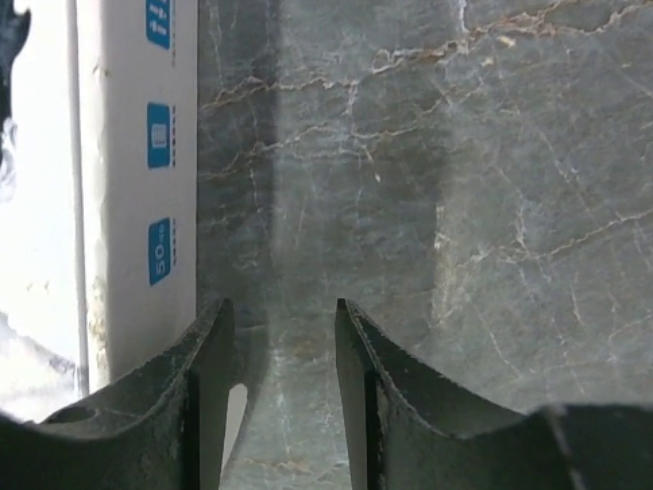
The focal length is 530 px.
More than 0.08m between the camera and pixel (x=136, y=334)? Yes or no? yes
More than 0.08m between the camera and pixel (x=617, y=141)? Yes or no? yes
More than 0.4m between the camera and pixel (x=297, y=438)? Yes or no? no
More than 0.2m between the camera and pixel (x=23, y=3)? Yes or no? no
